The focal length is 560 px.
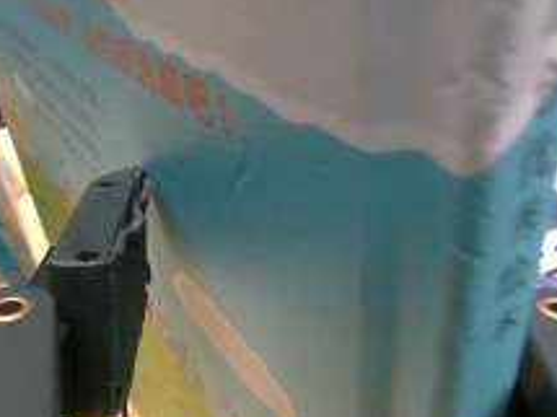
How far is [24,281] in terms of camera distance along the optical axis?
25.2cm

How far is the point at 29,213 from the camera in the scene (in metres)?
0.39

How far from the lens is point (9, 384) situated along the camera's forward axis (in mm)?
55

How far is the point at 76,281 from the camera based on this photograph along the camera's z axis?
72 millimetres
